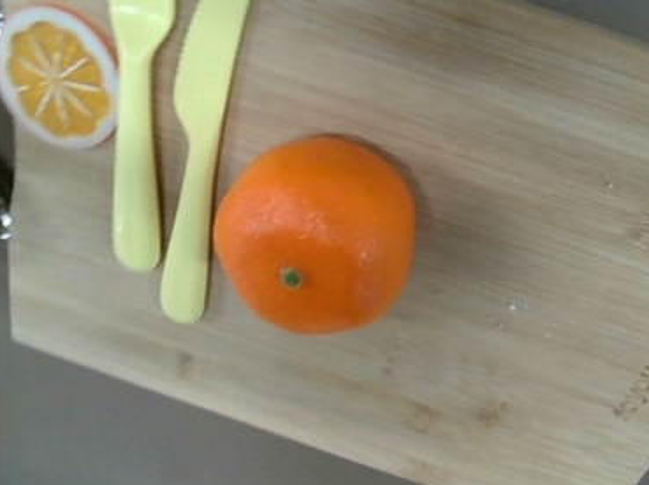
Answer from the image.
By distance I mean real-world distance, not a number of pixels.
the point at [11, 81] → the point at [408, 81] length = 6.6 in
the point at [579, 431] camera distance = 12.5 in
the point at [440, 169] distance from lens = 10.7 in
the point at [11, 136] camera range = 12.6 in
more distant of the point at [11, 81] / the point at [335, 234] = The point at [11, 81]
